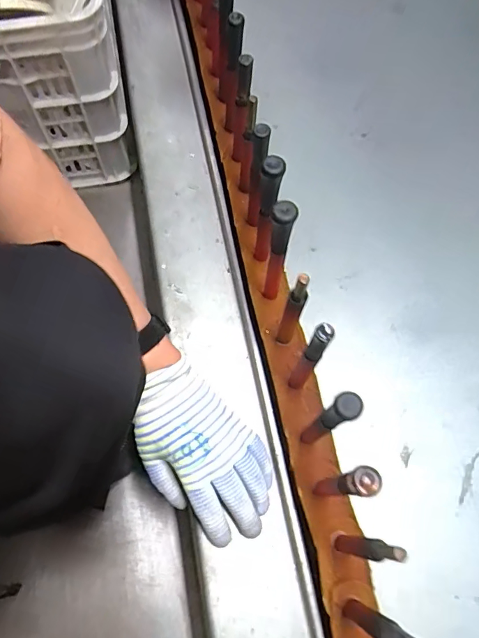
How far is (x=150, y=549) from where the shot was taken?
0.557 meters

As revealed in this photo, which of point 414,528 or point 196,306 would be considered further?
point 196,306

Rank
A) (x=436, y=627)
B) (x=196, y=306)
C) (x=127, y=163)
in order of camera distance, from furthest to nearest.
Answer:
(x=127, y=163) → (x=196, y=306) → (x=436, y=627)

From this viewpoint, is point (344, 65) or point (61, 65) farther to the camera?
point (344, 65)

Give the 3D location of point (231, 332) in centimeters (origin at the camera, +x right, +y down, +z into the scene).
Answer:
(-1.0, 1.6, 50.5)

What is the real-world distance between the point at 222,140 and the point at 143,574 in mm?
582

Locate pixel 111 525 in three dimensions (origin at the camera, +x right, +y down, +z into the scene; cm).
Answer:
(-17.3, 27.8, 56.5)

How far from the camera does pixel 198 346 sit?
0.491 metres

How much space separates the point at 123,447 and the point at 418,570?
1.250 ft

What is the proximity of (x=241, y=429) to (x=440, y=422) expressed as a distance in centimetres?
22.0

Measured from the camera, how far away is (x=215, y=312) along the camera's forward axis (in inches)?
20.19

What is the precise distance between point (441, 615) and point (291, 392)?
9.61 inches

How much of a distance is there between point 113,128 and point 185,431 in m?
0.529

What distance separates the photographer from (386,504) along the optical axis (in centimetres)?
43.1

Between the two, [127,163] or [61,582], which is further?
[127,163]

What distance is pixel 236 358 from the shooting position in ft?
1.605

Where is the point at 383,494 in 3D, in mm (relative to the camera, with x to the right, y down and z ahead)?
(144, 176, 434)

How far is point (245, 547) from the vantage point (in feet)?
1.339

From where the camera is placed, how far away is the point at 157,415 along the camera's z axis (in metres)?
0.410

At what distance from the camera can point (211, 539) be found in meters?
0.392

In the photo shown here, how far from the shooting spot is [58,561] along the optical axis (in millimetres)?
548

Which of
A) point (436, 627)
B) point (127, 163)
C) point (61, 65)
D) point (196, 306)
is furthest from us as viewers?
point (127, 163)

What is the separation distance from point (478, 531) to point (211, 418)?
288mm
